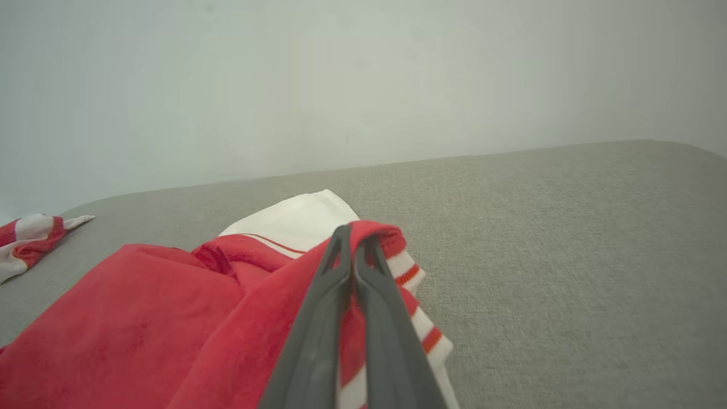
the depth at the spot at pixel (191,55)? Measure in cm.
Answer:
49 cm.
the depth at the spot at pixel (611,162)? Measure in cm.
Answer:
31 cm.
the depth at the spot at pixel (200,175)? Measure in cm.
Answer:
64 cm.
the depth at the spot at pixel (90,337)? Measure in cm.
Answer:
18 cm.
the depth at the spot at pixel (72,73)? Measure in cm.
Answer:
53 cm.
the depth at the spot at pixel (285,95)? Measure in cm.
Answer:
51 cm.
